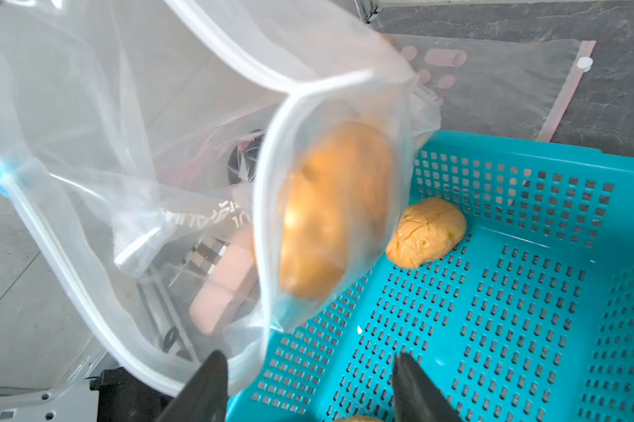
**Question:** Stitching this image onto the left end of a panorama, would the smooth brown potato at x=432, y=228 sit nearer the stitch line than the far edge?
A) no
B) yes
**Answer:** B

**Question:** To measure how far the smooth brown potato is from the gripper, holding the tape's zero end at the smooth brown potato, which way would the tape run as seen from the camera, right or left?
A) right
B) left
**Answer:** B

